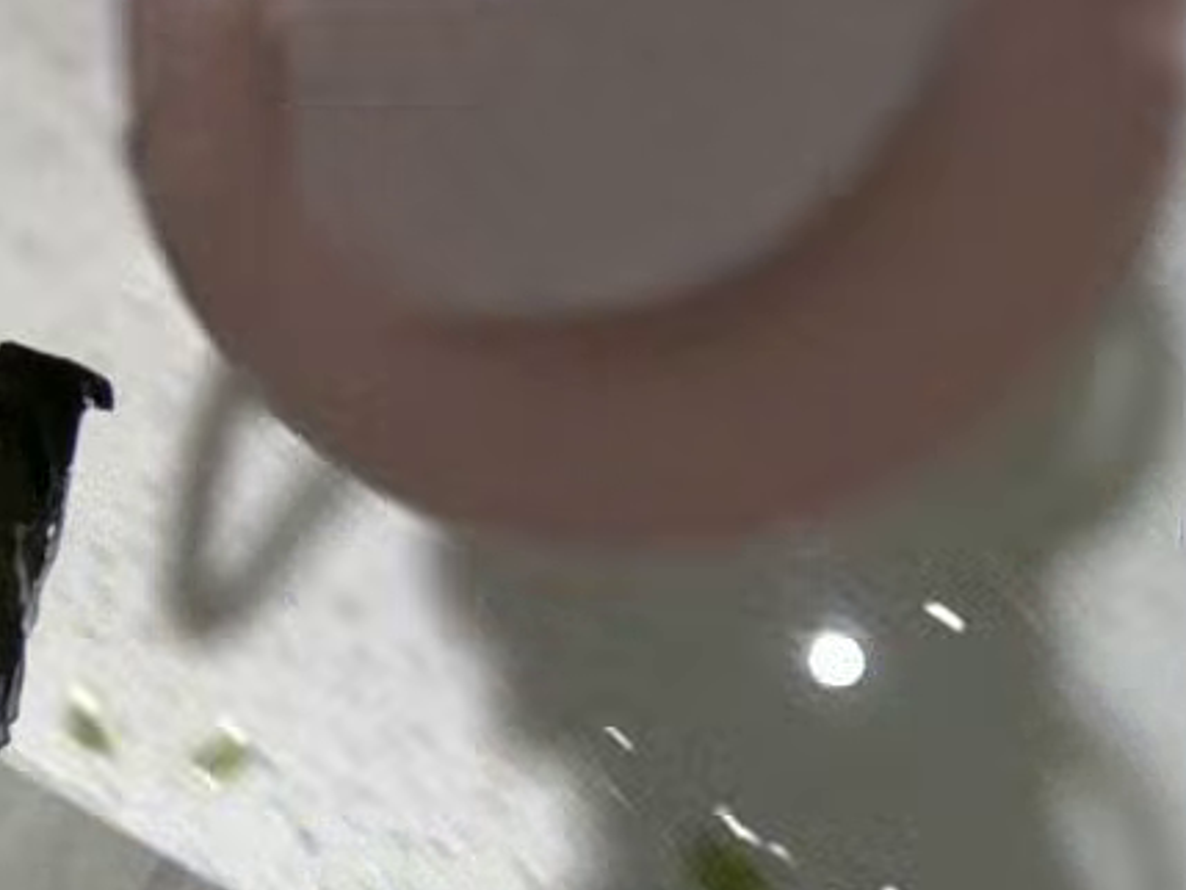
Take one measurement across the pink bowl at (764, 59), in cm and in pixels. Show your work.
True span ≈ 13.9 cm
Edges: (131, 59), (1179, 59)
Span in the image = 1179 - 131 = 1048 px
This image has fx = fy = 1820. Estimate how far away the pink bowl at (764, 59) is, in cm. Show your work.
Distance from the camera = focal length * true span / span in the image = 1820 * 13.9 / 1048 = 24.1 cm
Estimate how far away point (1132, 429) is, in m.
0.26
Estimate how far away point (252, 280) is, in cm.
23.9
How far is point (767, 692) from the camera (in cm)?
27.1
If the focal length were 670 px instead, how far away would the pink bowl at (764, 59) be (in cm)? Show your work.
Distance from the camera = focal length * true span / span in the image = 670 * 13.9 / 1048 = 8.9 cm
